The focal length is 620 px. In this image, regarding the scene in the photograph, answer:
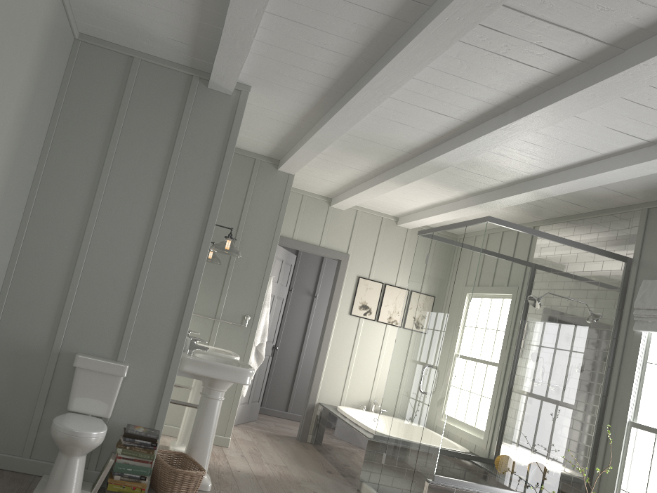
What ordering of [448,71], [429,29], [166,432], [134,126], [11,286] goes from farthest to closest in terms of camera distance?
[166,432] > [134,126] > [11,286] > [448,71] > [429,29]

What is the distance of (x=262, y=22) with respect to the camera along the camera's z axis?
3.27 metres

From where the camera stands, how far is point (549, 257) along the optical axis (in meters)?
4.69

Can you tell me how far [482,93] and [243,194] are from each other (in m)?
2.96

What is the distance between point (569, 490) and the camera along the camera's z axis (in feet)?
15.1

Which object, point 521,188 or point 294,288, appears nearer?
point 521,188

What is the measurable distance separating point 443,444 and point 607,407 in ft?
4.19

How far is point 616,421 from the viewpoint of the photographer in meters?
4.55

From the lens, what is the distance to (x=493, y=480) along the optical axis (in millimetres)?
4448

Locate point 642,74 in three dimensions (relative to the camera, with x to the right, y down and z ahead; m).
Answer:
(1.36, -0.75, 2.78)

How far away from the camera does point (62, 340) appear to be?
381 cm

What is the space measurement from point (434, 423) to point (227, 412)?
215 cm

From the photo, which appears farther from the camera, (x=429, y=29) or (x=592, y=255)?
(x=592, y=255)

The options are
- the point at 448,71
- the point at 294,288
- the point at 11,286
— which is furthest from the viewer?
the point at 294,288

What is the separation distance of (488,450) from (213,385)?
2.00 m

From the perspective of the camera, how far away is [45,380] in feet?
12.3

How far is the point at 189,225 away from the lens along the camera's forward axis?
4.07 m

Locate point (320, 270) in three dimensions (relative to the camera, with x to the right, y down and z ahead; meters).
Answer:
(-0.11, 0.32, 8.54)

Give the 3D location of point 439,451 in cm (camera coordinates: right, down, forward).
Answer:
(76, 143, 436)

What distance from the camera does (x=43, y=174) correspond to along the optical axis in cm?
384

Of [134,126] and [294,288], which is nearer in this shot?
[134,126]

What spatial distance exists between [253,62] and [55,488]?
8.97 feet

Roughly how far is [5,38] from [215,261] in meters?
3.05
